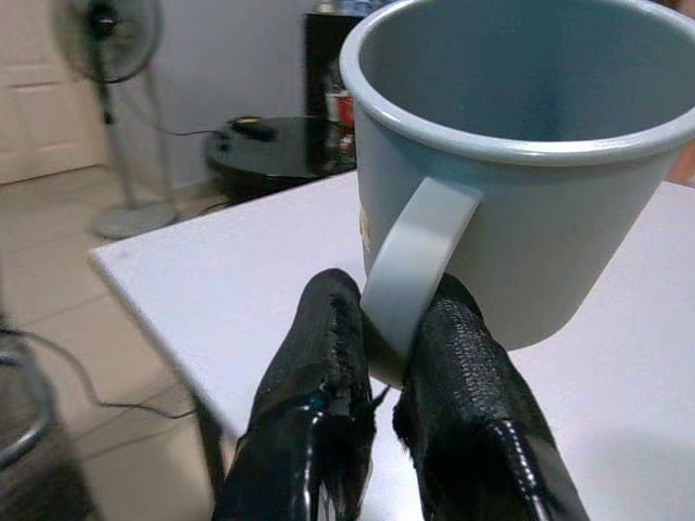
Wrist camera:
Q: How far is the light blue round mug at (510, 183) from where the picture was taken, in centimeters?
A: 7.9 cm
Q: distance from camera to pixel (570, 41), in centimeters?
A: 12.4 cm
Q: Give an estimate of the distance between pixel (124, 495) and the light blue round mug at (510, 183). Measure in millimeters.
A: 961 mm
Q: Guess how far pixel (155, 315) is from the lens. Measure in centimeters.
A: 33.4 cm
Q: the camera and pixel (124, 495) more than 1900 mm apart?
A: nope
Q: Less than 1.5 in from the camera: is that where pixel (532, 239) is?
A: nope
